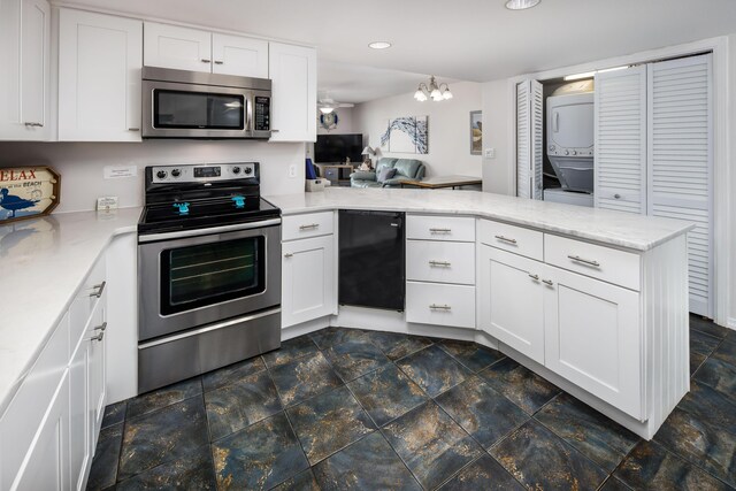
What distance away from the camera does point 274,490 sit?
1.46 metres

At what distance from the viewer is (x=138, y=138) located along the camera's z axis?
2.34m

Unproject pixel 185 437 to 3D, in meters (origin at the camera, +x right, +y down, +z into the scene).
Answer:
(-0.81, 0.85, 1.74)

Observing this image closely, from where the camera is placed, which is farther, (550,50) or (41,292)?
(550,50)

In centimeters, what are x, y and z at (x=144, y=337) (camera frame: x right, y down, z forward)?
(-114, 47, 201)

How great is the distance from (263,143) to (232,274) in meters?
1.18

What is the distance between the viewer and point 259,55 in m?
2.68

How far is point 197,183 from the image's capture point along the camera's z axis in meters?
2.59

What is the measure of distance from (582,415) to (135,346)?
87.6 inches

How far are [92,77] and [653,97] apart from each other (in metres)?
3.81

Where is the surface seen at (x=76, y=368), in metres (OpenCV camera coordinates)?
(-0.90, 0.38, 1.22)

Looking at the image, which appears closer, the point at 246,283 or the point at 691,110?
the point at 246,283

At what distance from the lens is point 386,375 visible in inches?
87.9

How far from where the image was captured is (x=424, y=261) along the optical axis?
259cm

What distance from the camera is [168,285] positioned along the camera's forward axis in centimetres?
205

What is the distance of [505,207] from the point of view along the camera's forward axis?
8.25ft

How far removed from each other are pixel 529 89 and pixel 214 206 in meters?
3.11

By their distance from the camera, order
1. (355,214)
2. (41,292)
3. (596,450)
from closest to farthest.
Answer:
(41,292)
(596,450)
(355,214)

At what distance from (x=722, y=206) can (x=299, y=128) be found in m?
3.08

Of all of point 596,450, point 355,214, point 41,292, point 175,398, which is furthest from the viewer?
point 355,214

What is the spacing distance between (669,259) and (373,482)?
1605 millimetres

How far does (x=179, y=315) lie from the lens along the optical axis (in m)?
2.10

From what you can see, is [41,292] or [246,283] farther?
[246,283]
